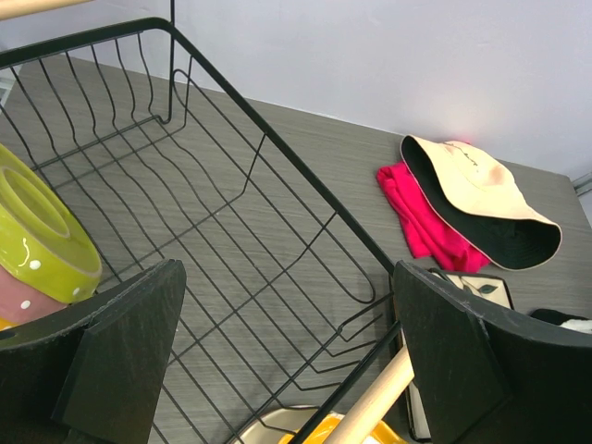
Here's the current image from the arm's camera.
Can you tell how far pixel x=248, y=311 is from the camera (m)? Number only. -> 0.448
Which sits in front relative to the camera, pixel x=524, y=352 or pixel x=512, y=70? -> pixel x=524, y=352
For pixel x=504, y=381 and pixel x=332, y=182, whose distance to the camera is larger? -> pixel x=332, y=182
How far into the scene is pixel x=40, y=395, counting from the camera (m)? Number only. -> 0.065
How far would I have to move to get from pixel x=504, y=381 to pixel x=40, y=395 in a straight line (m)? Number only. -> 0.089
What depth does the camera see pixel x=56, y=428 at (m)? Number only. -> 0.073
